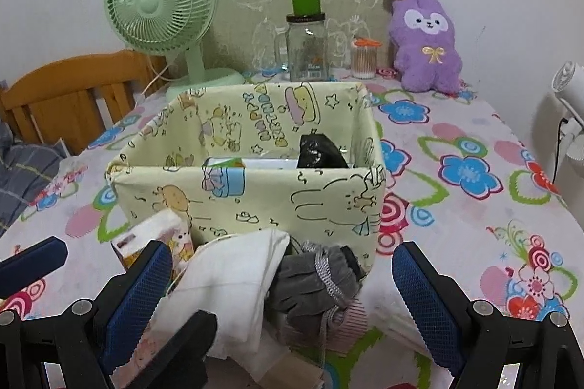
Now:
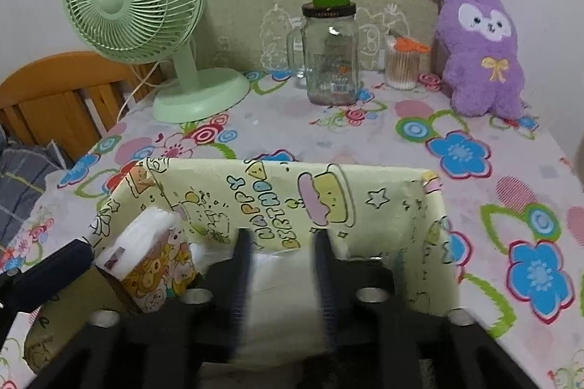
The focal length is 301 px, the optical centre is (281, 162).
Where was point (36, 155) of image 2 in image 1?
[45, 150]
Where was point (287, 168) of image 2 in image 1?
[279, 85]
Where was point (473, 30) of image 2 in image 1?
[415, 27]
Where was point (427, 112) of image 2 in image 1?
[381, 90]
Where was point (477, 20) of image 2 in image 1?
[418, 20]
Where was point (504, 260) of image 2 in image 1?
[437, 164]
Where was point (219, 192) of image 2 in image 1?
[237, 105]
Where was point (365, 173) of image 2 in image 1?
[323, 86]
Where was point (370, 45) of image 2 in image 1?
[339, 48]
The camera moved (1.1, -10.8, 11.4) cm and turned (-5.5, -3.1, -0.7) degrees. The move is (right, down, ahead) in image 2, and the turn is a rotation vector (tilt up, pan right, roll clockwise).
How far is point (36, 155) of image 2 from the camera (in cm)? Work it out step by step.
Match in image 1: (45, 150)
Lens distortion: too large to triangulate
Estimated depth ≈ 71.5 cm
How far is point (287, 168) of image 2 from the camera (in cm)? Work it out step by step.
Match in image 1: (279, 85)
Lens distortion: small
With the camera's turn undone = (279, 85) rotated by (5.5, 3.1, 0.7) degrees = (297, 53)
Shift in y = 53 - 168 = -115 px
Pixels from centre = 53 - 162 = -109 px
Depth = (focal length · move down - pixels from centre · move ahead) / shift = (301 · (-10.8) - (-109) · 11.4) / (-115) = (-3250.8 - (-1242.6)) / (-115) = -2008.2 / (-115) = 17.5 cm
